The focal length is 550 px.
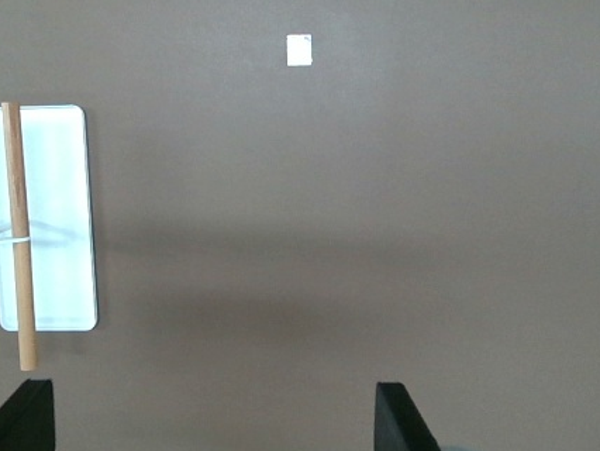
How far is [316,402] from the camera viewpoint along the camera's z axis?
1.981 feet

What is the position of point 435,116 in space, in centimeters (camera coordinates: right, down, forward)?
(13.5, -10.9, 55.2)

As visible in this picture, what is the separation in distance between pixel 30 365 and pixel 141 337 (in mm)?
129

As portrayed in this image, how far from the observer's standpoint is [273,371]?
59.5 centimetres

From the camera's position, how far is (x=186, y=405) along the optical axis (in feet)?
1.965

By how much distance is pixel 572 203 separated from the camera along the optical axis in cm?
57.4

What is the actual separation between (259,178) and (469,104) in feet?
0.726

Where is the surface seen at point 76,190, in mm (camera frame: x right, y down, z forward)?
(-231, -35, 545)

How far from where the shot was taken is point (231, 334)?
0.586m

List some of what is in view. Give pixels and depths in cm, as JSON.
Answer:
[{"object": "brown desk", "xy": [428, 195], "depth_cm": 56.7}, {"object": "small white square", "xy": [302, 51], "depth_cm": 53.4}]

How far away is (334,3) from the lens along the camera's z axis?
0.526m

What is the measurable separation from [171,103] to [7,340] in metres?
0.315

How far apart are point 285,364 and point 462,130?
30.4cm

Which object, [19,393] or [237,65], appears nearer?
[19,393]

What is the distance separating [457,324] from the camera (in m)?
0.593

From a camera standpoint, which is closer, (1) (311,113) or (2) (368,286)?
(1) (311,113)

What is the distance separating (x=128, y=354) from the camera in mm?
586

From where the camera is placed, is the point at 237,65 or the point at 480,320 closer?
the point at 237,65
